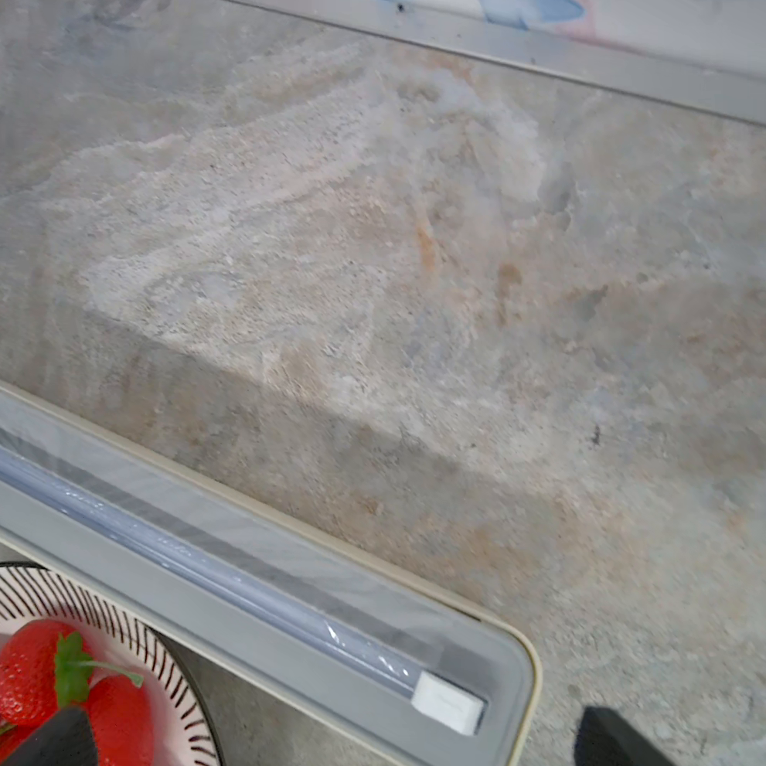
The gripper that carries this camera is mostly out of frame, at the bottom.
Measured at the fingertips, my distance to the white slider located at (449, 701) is 0.078m.
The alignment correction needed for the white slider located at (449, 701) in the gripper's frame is 0.031m right and 0.052m down.
